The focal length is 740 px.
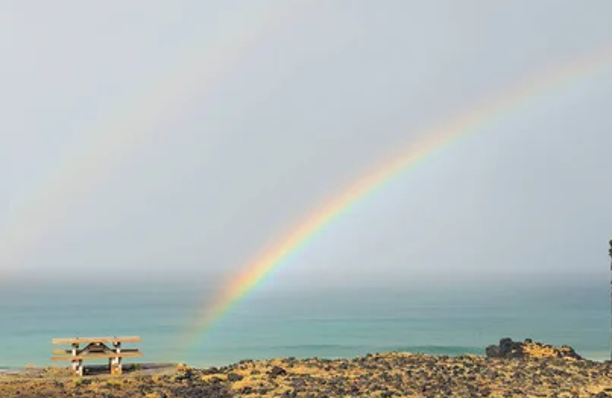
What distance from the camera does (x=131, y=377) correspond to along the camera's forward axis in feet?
90.0

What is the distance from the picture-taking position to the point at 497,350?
1546 inches

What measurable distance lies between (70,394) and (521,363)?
55.2ft

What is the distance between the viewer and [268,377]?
87.9ft

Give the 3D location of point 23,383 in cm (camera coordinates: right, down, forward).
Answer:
(-968, 633, 2638)

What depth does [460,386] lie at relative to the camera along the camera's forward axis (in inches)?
980

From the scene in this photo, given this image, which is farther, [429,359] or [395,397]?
[429,359]

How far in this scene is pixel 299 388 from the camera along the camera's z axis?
81.0ft

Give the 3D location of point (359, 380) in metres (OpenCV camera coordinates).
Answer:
(1.87, 6.30, 25.80)

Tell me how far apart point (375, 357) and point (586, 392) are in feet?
30.3

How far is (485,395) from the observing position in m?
23.7

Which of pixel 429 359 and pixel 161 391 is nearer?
pixel 161 391

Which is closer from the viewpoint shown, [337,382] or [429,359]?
[337,382]

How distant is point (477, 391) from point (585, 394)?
11.7 ft

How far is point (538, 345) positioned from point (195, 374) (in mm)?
19067

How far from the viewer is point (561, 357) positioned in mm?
34223

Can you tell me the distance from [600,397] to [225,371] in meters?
13.4

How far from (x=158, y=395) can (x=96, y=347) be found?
5.99 metres

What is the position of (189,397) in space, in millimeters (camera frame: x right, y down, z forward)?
(-3750, 6398, 24422)

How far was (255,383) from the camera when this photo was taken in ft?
84.7

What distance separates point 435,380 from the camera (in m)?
25.7
